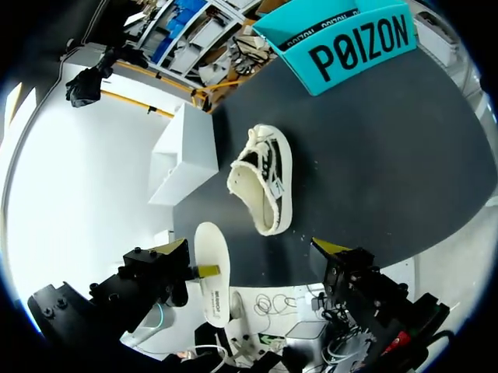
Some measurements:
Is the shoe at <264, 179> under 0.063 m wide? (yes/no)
no

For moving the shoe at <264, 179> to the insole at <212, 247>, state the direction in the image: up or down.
down

